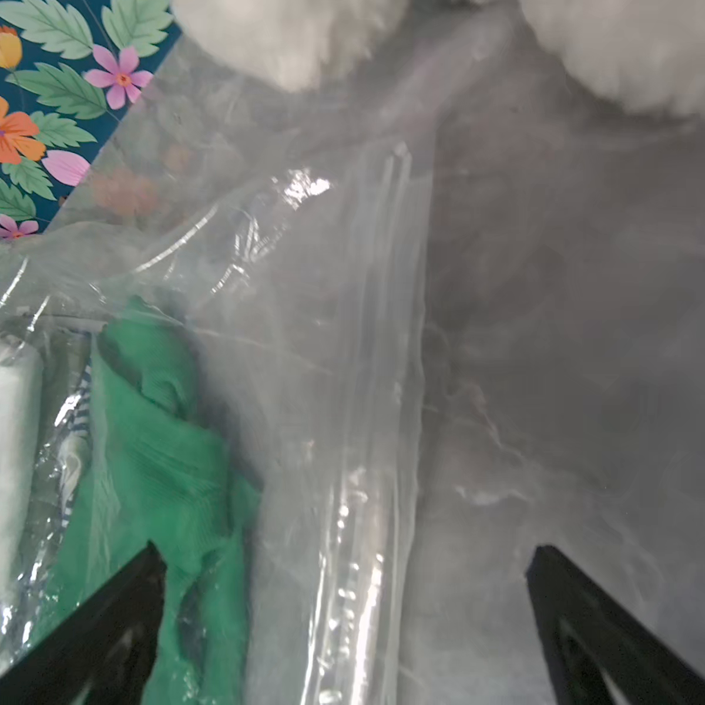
Q1. Robot, how far forward along the approach axis is the green ribbed garment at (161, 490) from your fingertips?
A1. Around 9.5 centimeters to go.

Q2. How far left or right should I steer the arm to line up with the green ribbed garment?
A2. 9.3 centimeters to the left.

